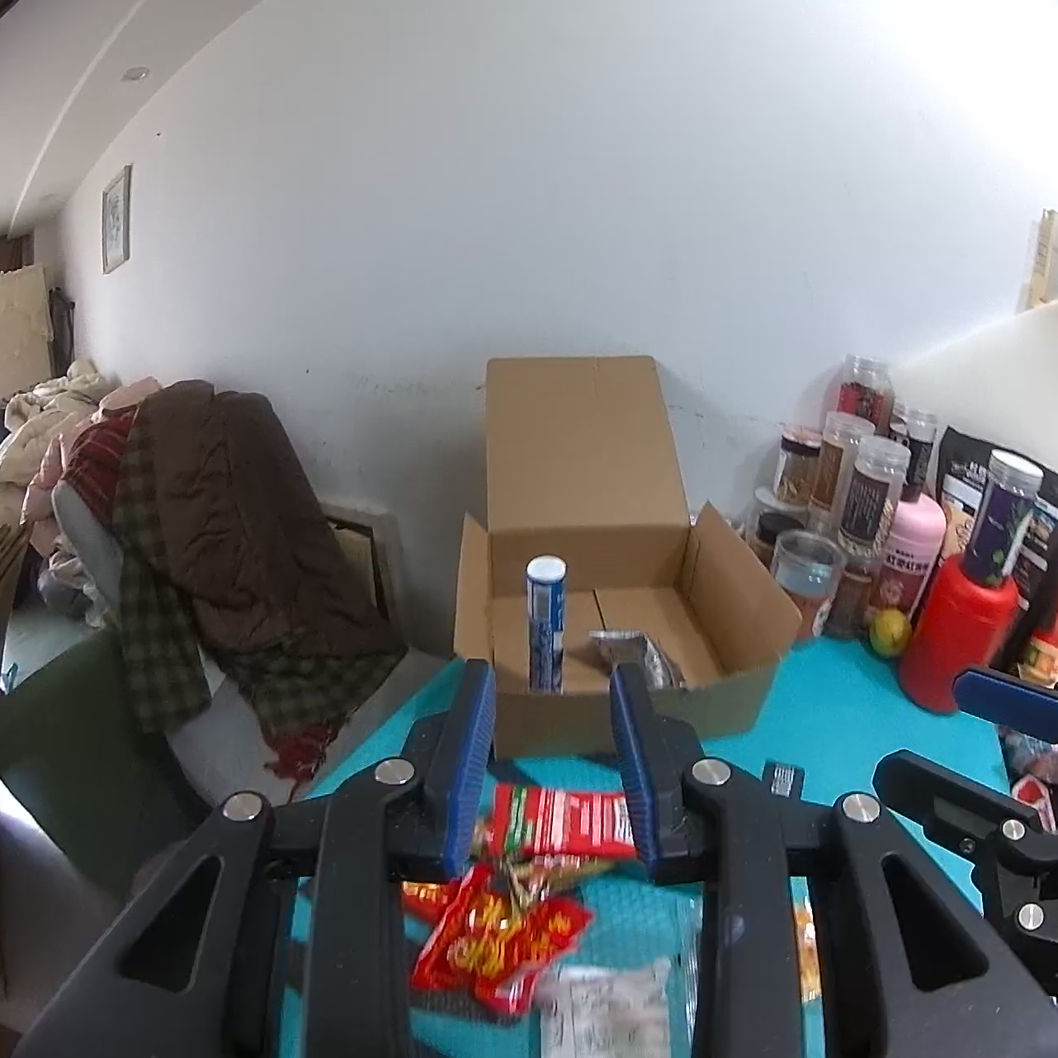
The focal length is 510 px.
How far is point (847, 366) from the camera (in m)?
0.51
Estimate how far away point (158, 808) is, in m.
0.68
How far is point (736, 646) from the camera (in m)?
0.45
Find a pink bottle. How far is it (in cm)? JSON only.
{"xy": [917, 555], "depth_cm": 45.8}
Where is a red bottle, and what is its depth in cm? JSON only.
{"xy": [958, 638], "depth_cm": 36.1}
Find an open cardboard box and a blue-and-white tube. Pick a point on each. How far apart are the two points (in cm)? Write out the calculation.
Open cardboard box: at (748, 621), depth ≈ 43.1 cm
Blue-and-white tube: at (547, 625), depth ≈ 38.1 cm
Gap in the image plane ≈ 18.2 cm
Depth gap = 43.1 − 38.1 = 5.0 cm
Total distance = √(gap in the image plane² + depth gap²) = √(18.2² + 5.0²) = 18.9 cm
